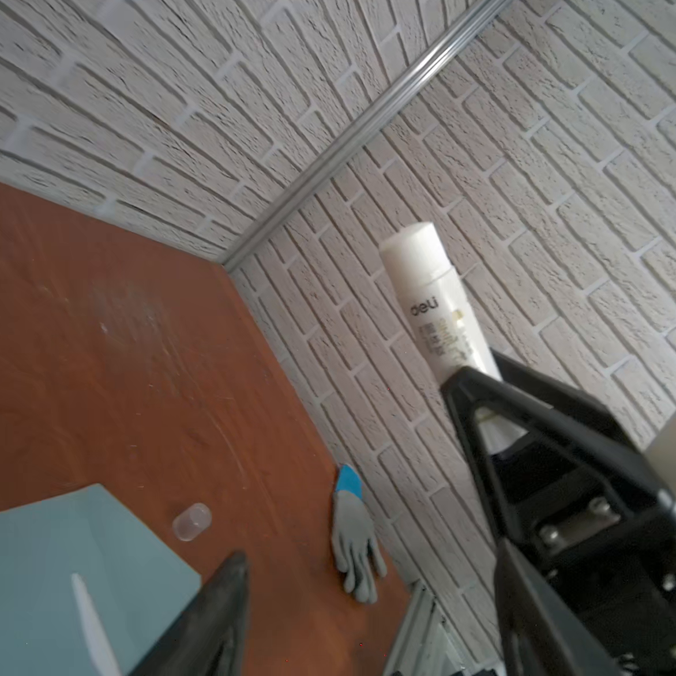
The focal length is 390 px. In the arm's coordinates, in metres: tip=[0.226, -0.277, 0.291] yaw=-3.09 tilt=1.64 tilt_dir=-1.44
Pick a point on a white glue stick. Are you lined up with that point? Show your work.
White glue stick: at (450, 340)
Going straight down, the gripper lands: below the image
Error right in the image ~ -0.001 m
Error up in the image ~ 0.069 m
Image right, in the arm's axes = (cos(yaw), sin(yaw)) = (cos(-3.09), sin(-3.09)) = (-0.999, -0.052)
Image up, in the arm's axes = (-sin(yaw), cos(yaw)) = (0.052, -0.999)
Move = error right * image right + error up * image up = -0.001 * (-0.999, -0.052) + 0.069 * (0.052, -0.999) = (0.005, -0.069) m
Goal = tip + move = (0.226, -0.277) + (0.005, -0.069) = (0.231, -0.346) m
Length of the move = sqrt(0.005**2 + (-0.069)**2) = 0.069 m
Lined up (within 0.02 m)? 0.069 >= 0.02, so no
